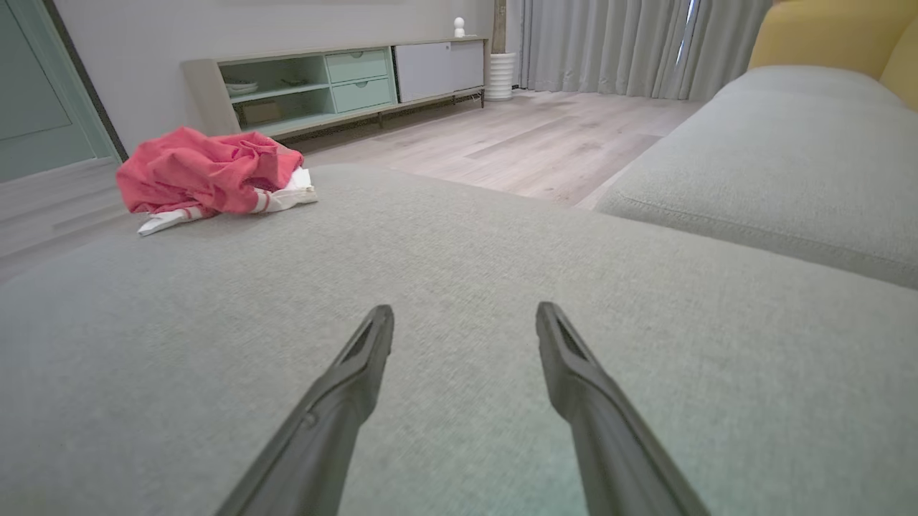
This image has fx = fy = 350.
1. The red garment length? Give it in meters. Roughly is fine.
0.2 m.
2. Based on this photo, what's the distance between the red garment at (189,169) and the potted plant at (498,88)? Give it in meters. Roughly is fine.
3.2 m.
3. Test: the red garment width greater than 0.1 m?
No.
